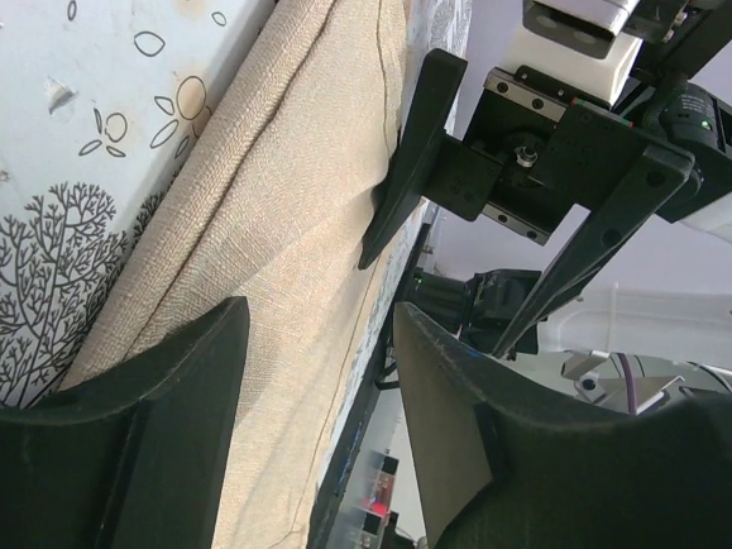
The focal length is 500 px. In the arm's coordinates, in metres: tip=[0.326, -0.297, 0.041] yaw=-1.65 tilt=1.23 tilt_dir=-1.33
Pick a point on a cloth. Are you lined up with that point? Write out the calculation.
Cloth: pixel (264, 214)
Going straight down, the gripper lands at: (249, 293)
Offset right in the picture ~ 0.009 m
Offset up in the picture ~ 0.024 m
Picture right, in the arm's axes = (cos(yaw), sin(yaw)) = (cos(-1.65), sin(-1.65)) = (-0.079, -0.997)
Picture up, in the arm's axes = (-sin(yaw), cos(yaw)) = (0.997, -0.079)
Move = offset right * picture right + offset up * picture up = 0.009 * (-0.079, -0.997) + 0.024 * (0.997, -0.079) = (0.023, -0.011) m
New position = tip + move = (0.326, -0.297) + (0.023, -0.011) = (0.349, -0.308) m
Length of the move = sqrt(0.023**2 + (-0.011)**2) = 0.025 m
Lined up (within 0.02 m)? 0.025 >= 0.02, so no
